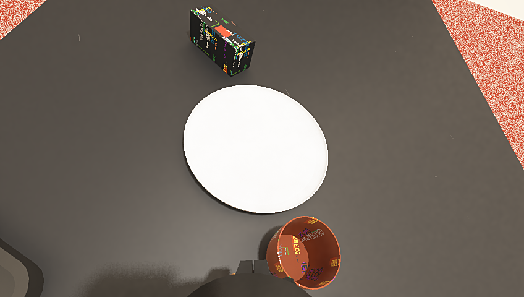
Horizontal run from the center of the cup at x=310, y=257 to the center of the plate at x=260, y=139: 15.4 centimetres
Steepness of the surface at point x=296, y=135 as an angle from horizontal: 0°
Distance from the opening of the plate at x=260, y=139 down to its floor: 1.2 centimetres
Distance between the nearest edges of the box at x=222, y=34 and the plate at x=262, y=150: 3.4 centimetres
